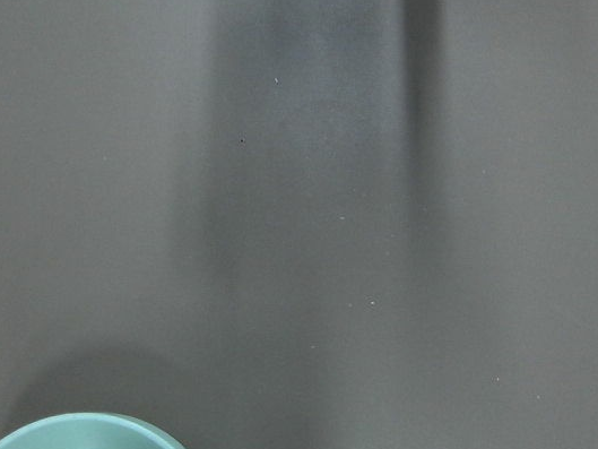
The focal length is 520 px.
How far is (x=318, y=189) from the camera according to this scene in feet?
1.039

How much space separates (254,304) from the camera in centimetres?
30.9

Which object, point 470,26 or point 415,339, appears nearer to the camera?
point 415,339

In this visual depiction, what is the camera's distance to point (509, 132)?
31.8 cm

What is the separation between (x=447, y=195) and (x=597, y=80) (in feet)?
0.390

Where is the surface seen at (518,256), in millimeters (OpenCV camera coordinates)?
(130, 19, 308)

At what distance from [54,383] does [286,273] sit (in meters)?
0.149

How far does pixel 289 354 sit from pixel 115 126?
176 millimetres

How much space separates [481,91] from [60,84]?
10.36 inches

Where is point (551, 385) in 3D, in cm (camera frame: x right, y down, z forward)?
(14.4, 9.2, 29.8)

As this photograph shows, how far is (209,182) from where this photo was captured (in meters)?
0.319

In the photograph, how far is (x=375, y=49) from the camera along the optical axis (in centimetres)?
32.7

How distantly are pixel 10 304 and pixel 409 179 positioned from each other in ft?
0.822

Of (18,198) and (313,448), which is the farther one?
(18,198)

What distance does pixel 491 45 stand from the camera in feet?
1.067

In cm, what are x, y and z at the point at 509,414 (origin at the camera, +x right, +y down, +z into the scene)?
(11.9, 10.8, 29.7)

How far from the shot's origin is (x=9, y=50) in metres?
0.334

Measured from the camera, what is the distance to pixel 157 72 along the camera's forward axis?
12.96 inches

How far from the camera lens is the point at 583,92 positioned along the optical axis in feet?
1.049

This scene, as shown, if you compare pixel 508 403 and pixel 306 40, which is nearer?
pixel 508 403

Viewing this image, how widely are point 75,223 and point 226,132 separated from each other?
10.7 cm
